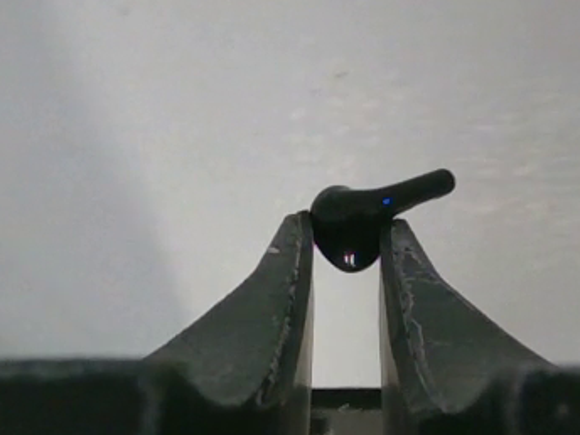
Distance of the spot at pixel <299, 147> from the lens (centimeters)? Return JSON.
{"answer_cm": 23.7}
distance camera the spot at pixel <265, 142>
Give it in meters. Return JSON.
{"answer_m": 0.236}
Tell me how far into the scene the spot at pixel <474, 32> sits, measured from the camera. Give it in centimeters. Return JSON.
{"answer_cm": 19.9}
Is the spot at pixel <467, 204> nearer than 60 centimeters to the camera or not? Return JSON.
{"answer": true}
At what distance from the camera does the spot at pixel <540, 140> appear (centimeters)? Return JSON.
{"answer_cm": 23.0}
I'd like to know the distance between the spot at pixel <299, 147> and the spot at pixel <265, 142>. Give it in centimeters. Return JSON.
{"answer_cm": 1.1}
